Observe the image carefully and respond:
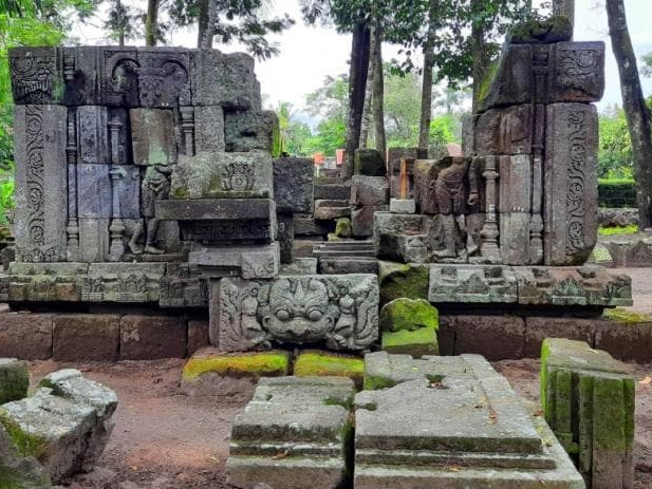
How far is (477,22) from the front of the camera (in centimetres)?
1381

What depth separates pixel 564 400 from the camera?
10.7ft

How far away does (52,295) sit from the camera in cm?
588

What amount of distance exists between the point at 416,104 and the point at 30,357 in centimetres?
5438

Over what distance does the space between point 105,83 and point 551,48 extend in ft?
13.6

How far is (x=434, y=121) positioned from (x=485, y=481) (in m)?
41.0

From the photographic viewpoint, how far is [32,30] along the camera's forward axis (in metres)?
15.5

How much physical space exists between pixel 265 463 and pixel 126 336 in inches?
134

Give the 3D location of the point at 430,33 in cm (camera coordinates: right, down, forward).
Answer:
(238, -483, 1522)

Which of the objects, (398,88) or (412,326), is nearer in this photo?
(412,326)

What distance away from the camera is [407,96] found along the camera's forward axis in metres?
57.4

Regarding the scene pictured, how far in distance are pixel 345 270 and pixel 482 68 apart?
9918mm

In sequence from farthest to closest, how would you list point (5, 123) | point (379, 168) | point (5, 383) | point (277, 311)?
point (5, 123), point (379, 168), point (277, 311), point (5, 383)

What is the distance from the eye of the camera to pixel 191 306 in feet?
19.4

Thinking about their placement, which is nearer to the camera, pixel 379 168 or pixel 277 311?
pixel 277 311

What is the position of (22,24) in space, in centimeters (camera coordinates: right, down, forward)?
(-739, -536, 1578)

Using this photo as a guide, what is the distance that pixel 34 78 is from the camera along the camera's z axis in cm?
590

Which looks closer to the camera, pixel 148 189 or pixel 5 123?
pixel 148 189

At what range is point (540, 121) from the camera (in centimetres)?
628

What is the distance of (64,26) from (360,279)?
26760mm

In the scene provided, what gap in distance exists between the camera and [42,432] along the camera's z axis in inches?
115

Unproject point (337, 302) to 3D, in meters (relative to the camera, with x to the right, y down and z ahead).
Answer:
(0.09, 0.47, 5.41)

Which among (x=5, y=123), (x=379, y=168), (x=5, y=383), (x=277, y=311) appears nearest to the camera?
(x=5, y=383)
